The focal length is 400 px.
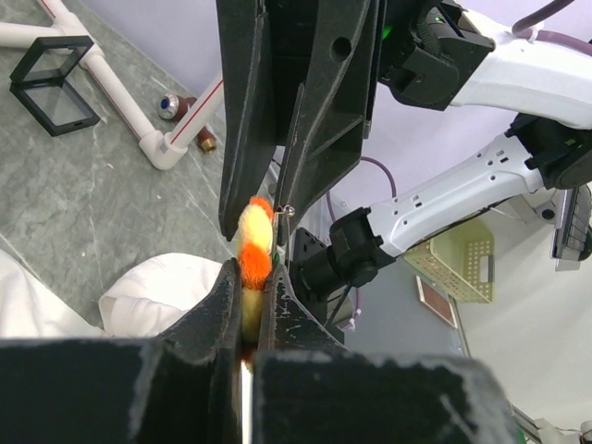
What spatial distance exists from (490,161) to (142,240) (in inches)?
16.09

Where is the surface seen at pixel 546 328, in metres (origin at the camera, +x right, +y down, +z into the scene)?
(0.951, 0.407, 1.550)

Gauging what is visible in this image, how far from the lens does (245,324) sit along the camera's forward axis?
8.7cm

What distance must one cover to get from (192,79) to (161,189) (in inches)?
12.07

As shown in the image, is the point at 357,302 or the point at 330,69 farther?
the point at 357,302

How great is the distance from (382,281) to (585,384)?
158.5 centimetres

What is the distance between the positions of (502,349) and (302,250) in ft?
4.589

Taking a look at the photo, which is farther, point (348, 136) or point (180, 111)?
point (180, 111)

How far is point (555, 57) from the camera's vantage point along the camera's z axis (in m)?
0.338

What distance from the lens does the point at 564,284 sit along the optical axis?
53.91 inches

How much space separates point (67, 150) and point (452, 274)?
84.4 centimetres

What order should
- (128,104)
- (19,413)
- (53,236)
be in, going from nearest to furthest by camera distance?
1. (19,413)
2. (53,236)
3. (128,104)

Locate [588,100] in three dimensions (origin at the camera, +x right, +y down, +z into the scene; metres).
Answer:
(0.262, -0.109, 0.368)

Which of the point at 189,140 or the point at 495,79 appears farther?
the point at 189,140

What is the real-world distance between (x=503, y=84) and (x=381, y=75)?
4.89 inches

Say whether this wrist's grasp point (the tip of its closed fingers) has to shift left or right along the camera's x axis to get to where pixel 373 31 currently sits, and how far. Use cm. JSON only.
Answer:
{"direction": "right", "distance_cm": 4.6}

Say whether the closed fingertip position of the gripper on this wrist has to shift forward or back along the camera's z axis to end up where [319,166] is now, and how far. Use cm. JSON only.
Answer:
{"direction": "forward", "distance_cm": 4.2}

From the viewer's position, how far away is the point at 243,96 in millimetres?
165

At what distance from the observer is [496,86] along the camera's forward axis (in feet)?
1.076

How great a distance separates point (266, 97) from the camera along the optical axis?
0.186 m

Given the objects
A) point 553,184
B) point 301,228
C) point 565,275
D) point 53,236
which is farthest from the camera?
point 565,275

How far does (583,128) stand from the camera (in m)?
0.400

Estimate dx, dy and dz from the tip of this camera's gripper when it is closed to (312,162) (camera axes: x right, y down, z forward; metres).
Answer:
(0.020, -0.044, 0.025)

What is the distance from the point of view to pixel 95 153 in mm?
459

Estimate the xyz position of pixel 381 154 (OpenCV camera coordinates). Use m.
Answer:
(0.170, -0.136, 0.806)

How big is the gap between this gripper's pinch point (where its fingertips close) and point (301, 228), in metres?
0.534

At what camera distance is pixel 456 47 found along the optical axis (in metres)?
0.279
